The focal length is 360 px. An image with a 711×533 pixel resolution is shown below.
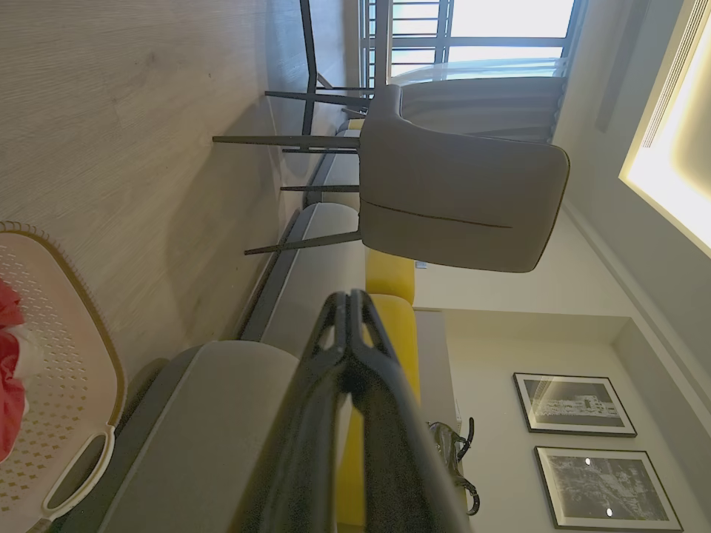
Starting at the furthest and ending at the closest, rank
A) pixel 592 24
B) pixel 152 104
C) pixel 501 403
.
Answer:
1. pixel 592 24
2. pixel 501 403
3. pixel 152 104

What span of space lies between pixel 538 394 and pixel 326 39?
2550 mm

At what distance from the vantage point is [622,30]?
272.7 cm

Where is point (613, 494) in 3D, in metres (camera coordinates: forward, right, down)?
(1.828, 1.333, 1.181)

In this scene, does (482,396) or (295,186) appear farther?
(482,396)

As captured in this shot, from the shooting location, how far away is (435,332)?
240.2 centimetres

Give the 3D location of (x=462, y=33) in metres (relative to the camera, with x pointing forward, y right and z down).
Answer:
(3.134, 0.962, -2.105)

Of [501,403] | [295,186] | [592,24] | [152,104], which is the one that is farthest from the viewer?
[592,24]

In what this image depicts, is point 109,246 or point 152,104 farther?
point 152,104

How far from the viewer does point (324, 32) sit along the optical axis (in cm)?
196.6

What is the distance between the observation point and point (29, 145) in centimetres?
47.8

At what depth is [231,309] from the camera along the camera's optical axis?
114.1cm

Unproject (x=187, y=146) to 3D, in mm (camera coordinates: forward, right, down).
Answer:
(856, -405, -290)

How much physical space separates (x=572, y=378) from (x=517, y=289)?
68.9 cm

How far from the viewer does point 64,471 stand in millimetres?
405

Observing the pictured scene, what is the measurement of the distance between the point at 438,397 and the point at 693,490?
139.5 centimetres

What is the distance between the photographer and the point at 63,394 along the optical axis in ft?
1.512

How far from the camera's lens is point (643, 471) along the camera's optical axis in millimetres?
1900

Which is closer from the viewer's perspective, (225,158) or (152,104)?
(152,104)

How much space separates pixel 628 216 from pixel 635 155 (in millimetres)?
509

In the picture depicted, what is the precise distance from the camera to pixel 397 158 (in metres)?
0.974

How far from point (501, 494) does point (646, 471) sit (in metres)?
0.815

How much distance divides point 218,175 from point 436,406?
5.443 feet
